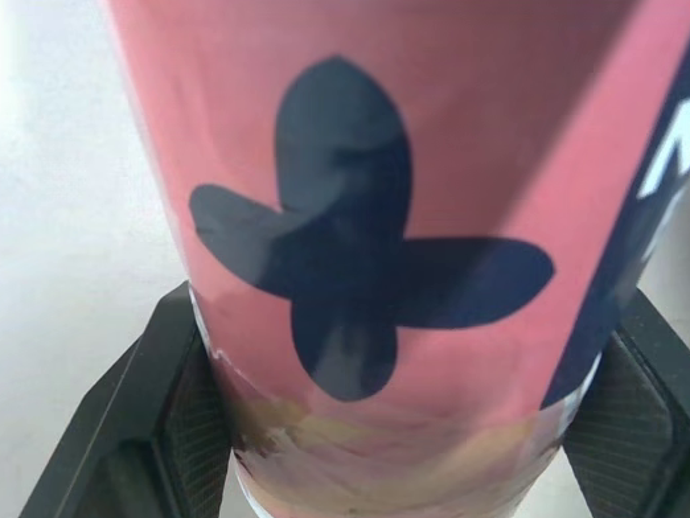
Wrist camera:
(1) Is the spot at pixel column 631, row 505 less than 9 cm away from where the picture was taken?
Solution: Yes
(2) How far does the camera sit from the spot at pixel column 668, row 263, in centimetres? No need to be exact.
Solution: 12 cm
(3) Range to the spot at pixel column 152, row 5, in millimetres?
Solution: 46 mm
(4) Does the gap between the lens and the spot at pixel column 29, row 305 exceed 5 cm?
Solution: Yes
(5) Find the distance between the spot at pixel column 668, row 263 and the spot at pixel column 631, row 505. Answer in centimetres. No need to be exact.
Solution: 8 cm
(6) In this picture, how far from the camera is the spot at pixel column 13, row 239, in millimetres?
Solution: 135 mm
